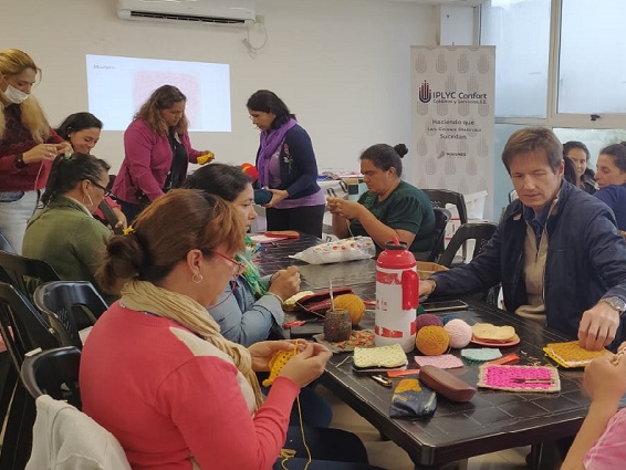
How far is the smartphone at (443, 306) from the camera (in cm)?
218.4
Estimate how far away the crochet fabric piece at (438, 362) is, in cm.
166.0
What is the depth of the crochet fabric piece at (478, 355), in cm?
170.2
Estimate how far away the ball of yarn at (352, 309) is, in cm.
193.2
